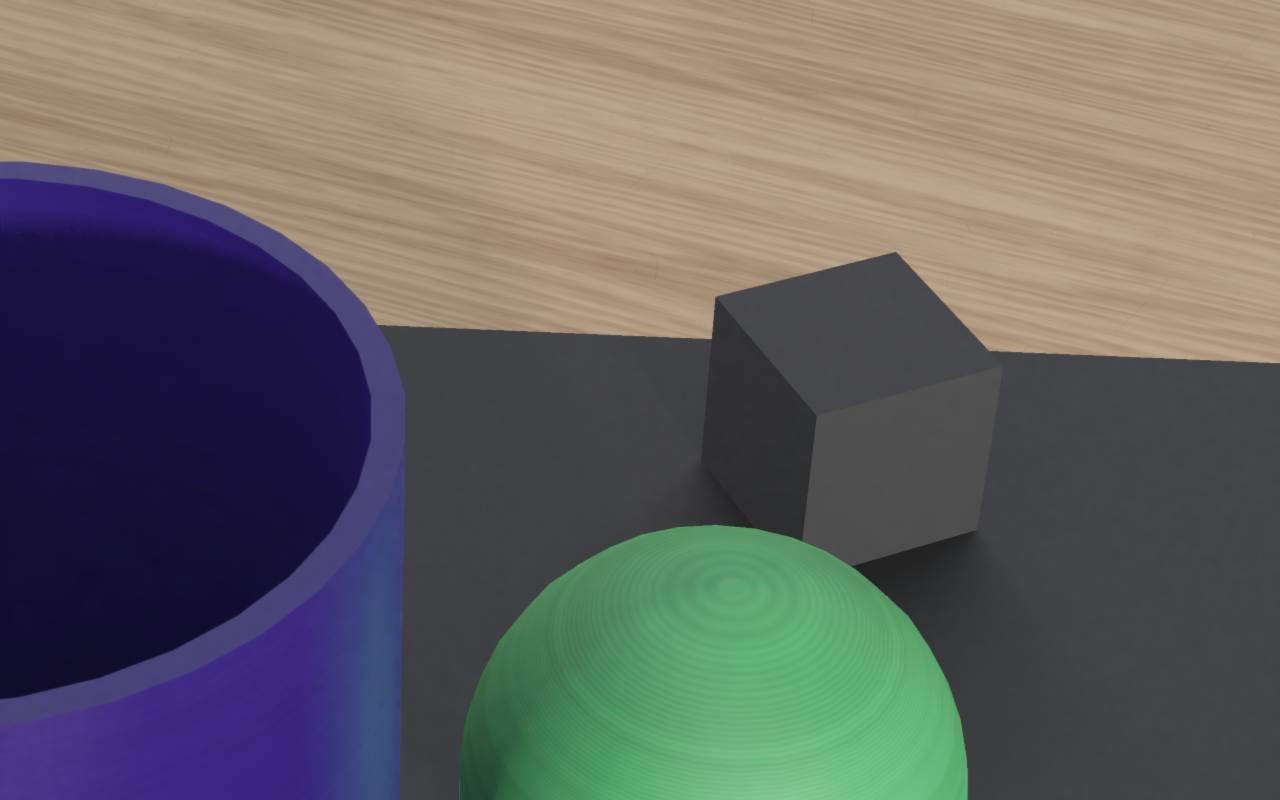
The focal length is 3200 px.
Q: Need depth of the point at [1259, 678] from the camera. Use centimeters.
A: 42.0 cm.
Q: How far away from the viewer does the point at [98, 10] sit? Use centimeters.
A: 120.0 cm.
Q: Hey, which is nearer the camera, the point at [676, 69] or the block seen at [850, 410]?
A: The block seen at [850, 410].
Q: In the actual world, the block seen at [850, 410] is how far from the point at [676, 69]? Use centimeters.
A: 78.6 cm.
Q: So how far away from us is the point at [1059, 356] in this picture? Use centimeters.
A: 47.4 cm.
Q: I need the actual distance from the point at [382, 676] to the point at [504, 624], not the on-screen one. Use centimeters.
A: 13.5 cm.
